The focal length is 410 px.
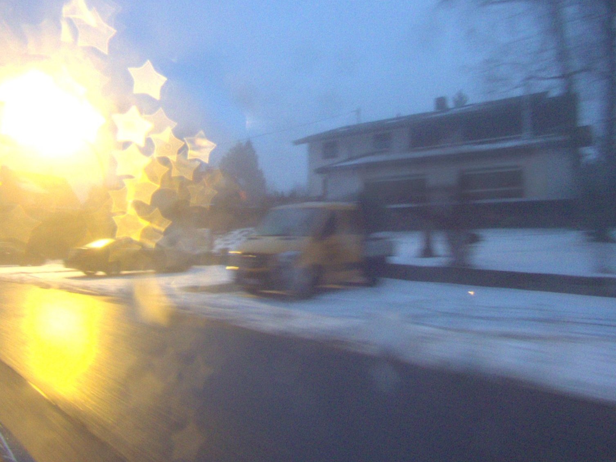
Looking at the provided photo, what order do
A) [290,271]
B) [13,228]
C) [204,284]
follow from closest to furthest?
[290,271] < [204,284] < [13,228]

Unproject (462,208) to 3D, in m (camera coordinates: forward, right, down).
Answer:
(11.34, 4.37, -0.62)

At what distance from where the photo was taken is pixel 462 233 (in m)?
11.4

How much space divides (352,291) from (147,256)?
9.95 meters

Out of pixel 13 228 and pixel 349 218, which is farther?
pixel 13 228

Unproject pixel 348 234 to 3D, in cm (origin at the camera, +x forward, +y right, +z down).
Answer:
(1037, 105, 9)

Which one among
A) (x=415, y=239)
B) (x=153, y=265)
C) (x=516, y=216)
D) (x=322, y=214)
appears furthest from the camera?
(x=516, y=216)

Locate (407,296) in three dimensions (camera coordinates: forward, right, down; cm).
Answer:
(955, 236, 150)

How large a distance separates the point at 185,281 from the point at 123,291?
2.82 metres

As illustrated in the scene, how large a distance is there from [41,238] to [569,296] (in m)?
32.8

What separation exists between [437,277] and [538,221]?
461 inches

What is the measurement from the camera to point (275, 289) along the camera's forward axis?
8.76 m

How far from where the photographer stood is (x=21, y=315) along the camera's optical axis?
8.05 metres

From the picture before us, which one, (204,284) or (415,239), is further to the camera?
(415,239)

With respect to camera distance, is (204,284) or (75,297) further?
(204,284)

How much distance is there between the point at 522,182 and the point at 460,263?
38.1ft

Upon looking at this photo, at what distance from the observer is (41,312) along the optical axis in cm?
827

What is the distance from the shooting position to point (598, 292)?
29.6 feet

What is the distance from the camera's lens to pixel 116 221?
1055 inches

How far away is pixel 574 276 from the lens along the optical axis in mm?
9432

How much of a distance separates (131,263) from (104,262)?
1063 millimetres

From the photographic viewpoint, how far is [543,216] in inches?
830

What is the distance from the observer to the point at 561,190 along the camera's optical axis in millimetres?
19633
